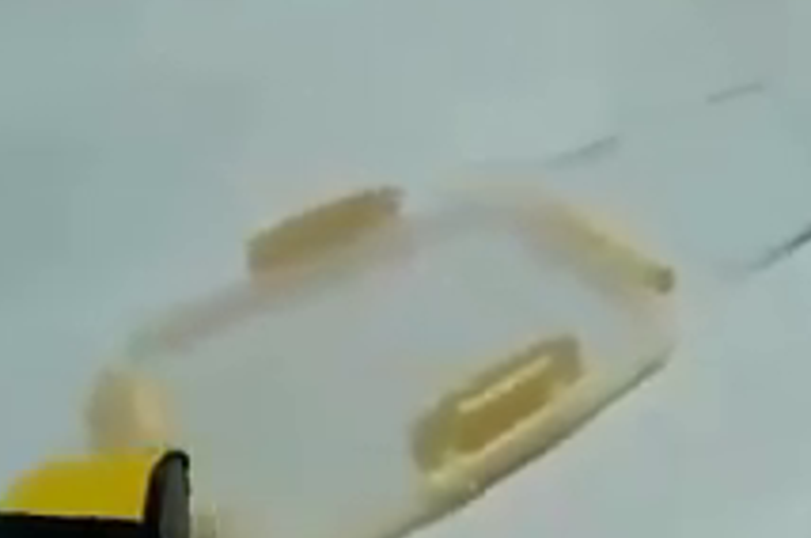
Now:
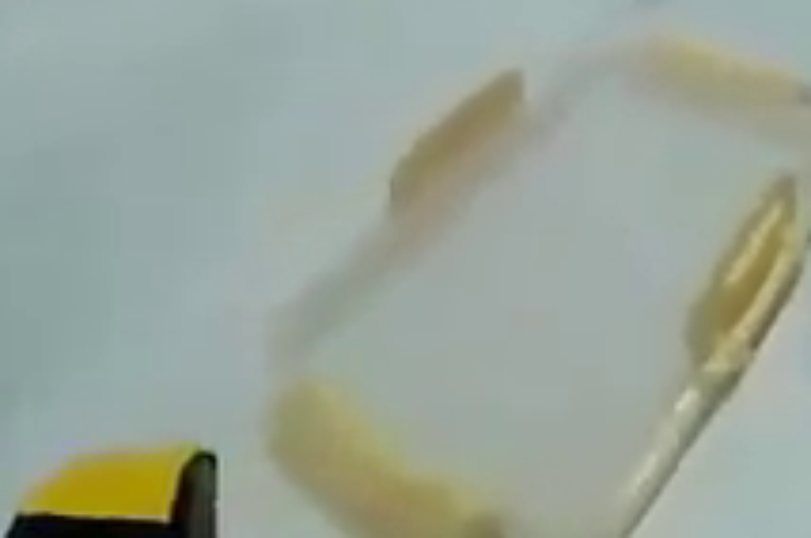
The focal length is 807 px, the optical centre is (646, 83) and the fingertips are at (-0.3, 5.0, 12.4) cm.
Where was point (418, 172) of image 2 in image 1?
[281, 249]
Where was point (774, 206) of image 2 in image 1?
[540, 359]
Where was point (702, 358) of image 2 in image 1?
[428, 467]
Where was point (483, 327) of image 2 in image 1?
[282, 387]
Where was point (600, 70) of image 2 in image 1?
[484, 212]
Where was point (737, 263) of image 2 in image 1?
[478, 396]
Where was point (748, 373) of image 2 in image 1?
[485, 494]
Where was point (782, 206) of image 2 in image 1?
[550, 361]
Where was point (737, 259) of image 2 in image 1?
[479, 393]
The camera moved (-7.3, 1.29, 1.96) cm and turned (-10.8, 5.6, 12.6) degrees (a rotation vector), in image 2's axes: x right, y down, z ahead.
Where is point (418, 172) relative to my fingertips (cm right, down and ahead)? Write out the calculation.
Match in image 1: (281, 249)
Lens distortion: too large to triangulate
Estimated depth: about 22.4 cm
Right of the camera: about -6.5 cm
Down from the camera: about 2.5 cm
From the fingertips = (right, down, depth) - fingertips = (-6.5, 2.5, 22.4) - (-0.3, 5.0, 12.4) = (-6.2, -2.5, 10.0) cm
Would closing now pinch that exact spot? no
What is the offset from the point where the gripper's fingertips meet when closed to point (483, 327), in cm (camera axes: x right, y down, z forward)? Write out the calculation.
Match in image 1: (282, 387)
Lens distortion: too large to triangulate
Estimated depth: about 20.7 cm
Right of the camera: about -4.4 cm
Down from the camera: about 6.6 cm
From the fingertips = (right, down, depth) - fingertips = (-4.4, 6.6, 20.7) - (-0.3, 5.0, 12.4) = (-4.1, 1.6, 8.3) cm
Would closing now pinch that exact spot? no
